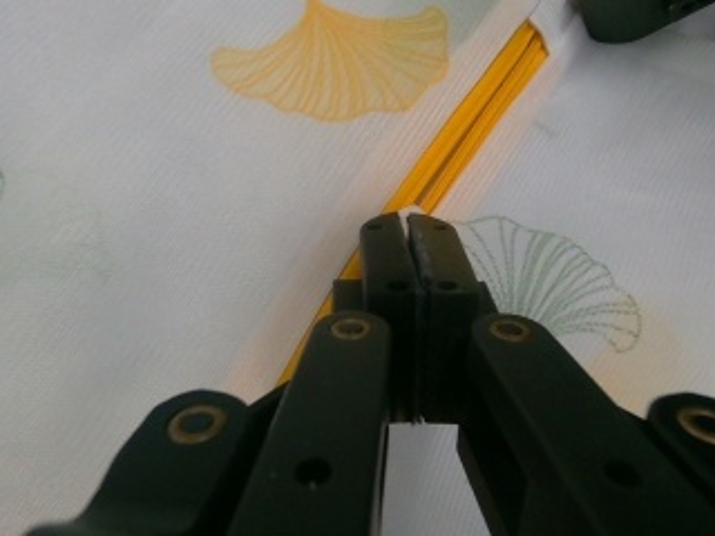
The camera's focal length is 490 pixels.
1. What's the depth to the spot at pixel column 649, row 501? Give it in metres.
Around 0.043 m
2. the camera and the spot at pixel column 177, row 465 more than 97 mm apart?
No
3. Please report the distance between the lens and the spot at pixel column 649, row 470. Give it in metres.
Around 0.046 m
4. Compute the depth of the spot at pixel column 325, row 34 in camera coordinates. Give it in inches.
Around 4.5 in
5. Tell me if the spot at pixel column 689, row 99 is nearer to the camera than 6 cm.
No
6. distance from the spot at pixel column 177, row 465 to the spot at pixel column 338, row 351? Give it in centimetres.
Around 2.4 cm
